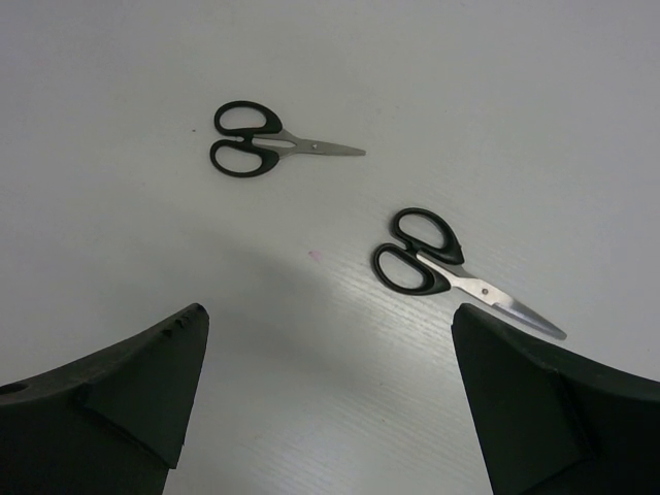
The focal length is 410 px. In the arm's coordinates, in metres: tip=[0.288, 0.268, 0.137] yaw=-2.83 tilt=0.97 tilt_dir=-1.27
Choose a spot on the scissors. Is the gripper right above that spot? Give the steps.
Scissors: at (440, 270)
Going straight down, the gripper lands at: (328, 309)
Gap right in the picture ≈ 0.084 m
Gap up in the picture ≈ 0.028 m
Picture right, in the arm's axes = (cos(yaw), sin(yaw)) = (cos(-2.83), sin(-2.83)) = (-0.952, -0.307)
Picture up, in the arm's axes = (-sin(yaw), cos(yaw)) = (0.307, -0.952)
Move = gap right * picture right + gap up * picture up = 0.084 * (-0.952, -0.307) + 0.028 * (0.307, -0.952) = (-0.071, -0.052) m
Target = tip + move = (0.288, 0.268) + (-0.071, -0.052) = (0.217, 0.216) m
Length of the move = sqrt((-0.071)^2 + (-0.052)^2) = 0.088 m
Lined up (within 0.02 m)? 0.088 >= 0.02, so no
